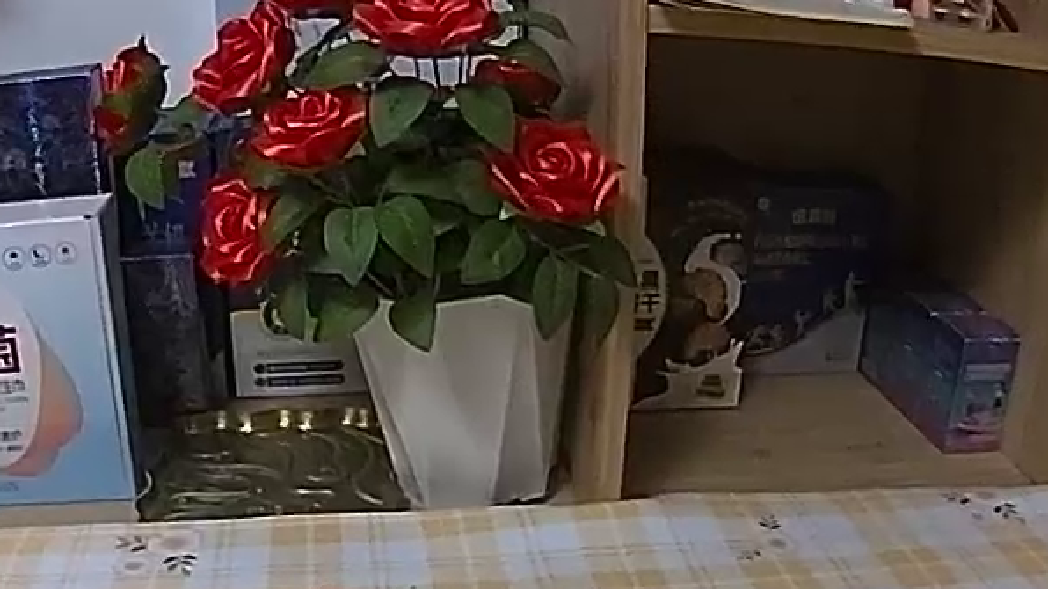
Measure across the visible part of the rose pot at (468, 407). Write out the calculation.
Actual size: about 13.5 cm
Edge pixels: (379, 416), (562, 392)
Size in the image = sqrt((562 - 379)^2 + (416 - 392)^2) = 185 px
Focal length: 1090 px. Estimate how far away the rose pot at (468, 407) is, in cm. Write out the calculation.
Depth = focal length * actual size / size in the image = 1090 * 13.5 / 185 = 79.5 cm
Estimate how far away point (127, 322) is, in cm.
83.8
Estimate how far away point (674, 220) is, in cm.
90.6
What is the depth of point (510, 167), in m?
0.619
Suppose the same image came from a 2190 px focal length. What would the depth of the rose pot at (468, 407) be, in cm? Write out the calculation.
Depth = focal length * actual size / size in the image = 2190 * 13.5 / 185 = 159.8 cm
